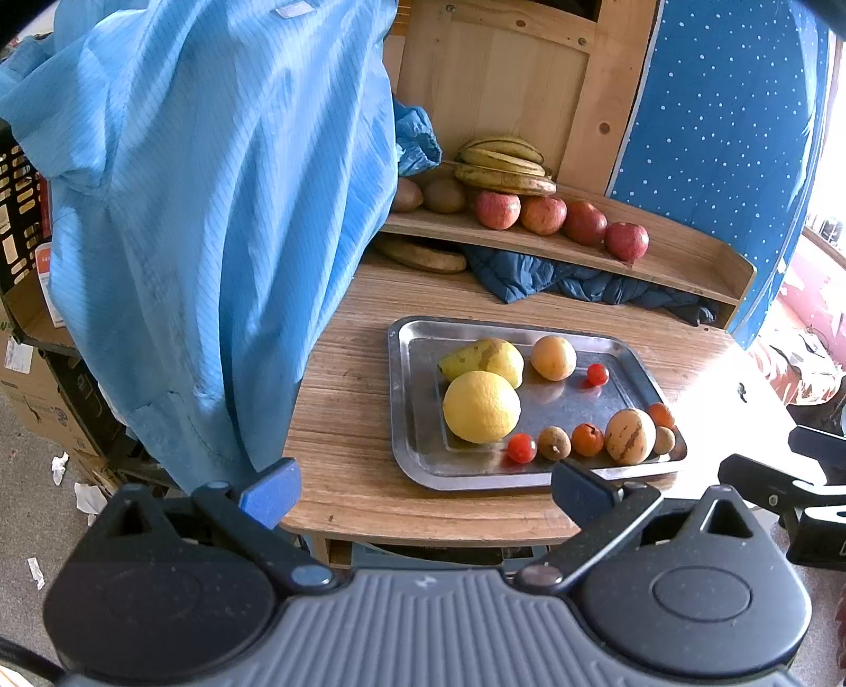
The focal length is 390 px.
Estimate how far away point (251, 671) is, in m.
0.035
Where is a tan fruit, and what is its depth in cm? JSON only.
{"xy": [630, 433], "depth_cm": 30.4}
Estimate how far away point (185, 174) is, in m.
0.221
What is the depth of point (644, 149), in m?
0.483
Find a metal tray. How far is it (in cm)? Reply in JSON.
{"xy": [430, 454], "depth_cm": 30.2}
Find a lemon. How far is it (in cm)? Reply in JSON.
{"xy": [480, 404], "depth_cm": 29.0}
